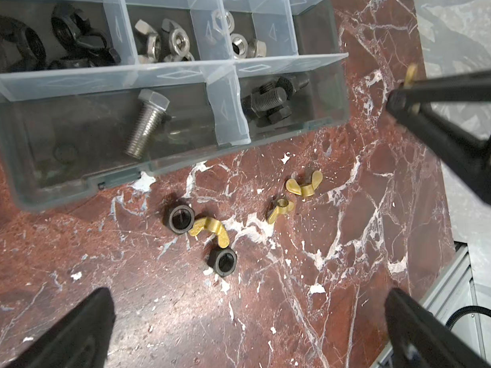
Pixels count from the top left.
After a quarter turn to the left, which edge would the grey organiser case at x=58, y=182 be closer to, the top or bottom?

bottom

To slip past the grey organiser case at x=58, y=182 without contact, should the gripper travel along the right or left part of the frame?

right

